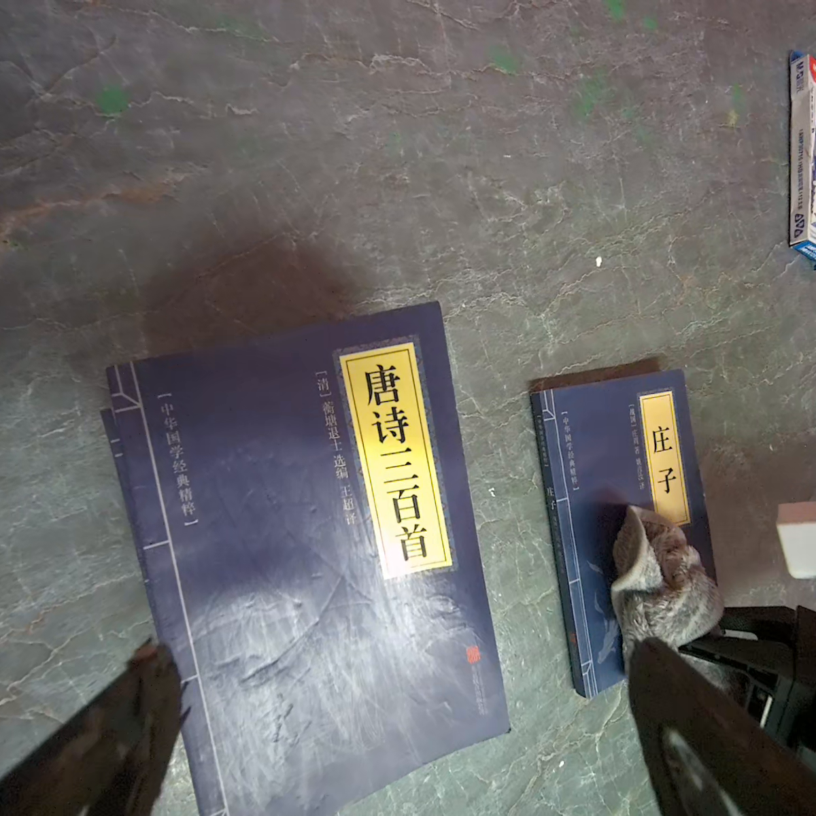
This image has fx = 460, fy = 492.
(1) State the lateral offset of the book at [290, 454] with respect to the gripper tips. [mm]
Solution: 46 mm to the left.
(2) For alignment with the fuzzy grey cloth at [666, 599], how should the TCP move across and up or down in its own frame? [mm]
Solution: 154 mm to the right, then 130 mm down.
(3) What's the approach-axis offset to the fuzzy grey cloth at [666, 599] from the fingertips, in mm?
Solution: Roughly 130 mm.
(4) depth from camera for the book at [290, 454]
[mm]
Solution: Roughly 185 mm.
